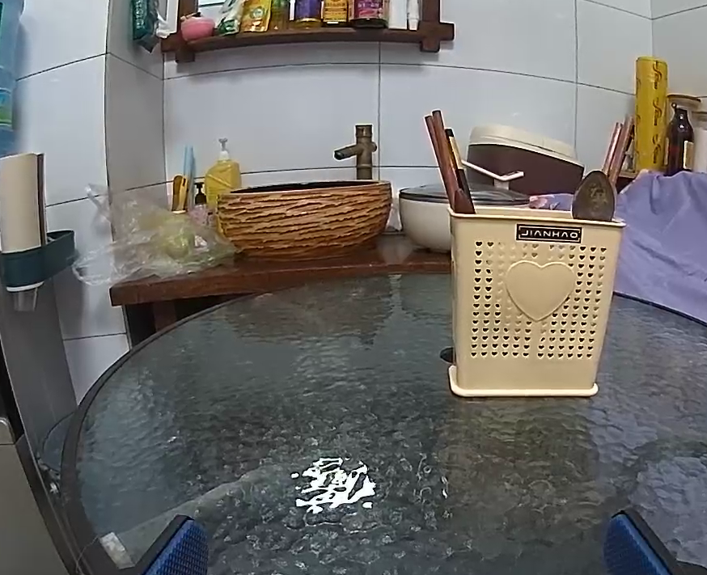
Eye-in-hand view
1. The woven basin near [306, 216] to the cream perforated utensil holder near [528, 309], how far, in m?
About 0.629 m, straight-line.
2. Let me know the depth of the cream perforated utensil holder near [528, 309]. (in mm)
About 384 mm.
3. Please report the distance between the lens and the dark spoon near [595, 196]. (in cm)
Roughly 37.9 cm from the viewpoint.
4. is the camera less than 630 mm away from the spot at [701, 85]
No.
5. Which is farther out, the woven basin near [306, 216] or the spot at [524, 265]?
The woven basin near [306, 216], it's more distant.
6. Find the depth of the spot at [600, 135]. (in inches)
I'd estimate 54.0 in.
